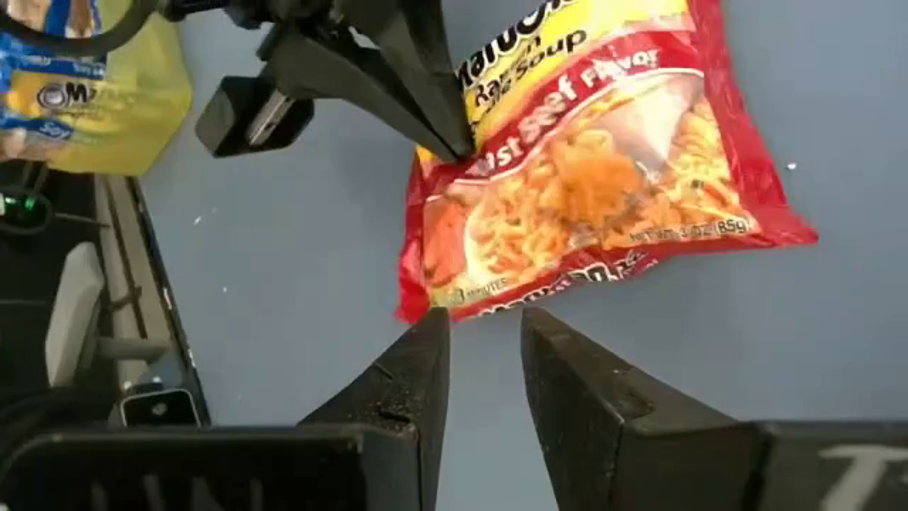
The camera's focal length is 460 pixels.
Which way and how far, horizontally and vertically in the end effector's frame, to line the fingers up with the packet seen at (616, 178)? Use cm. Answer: Go 4.2 cm right and 2.6 cm up.
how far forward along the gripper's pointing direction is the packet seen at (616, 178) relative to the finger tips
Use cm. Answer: The packet seen at (616, 178): 4.9 cm.
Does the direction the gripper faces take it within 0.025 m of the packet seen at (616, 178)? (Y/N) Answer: N.
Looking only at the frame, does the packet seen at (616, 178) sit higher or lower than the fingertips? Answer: In the frame, the packet seen at (616, 178) appears higher than the fingertips.
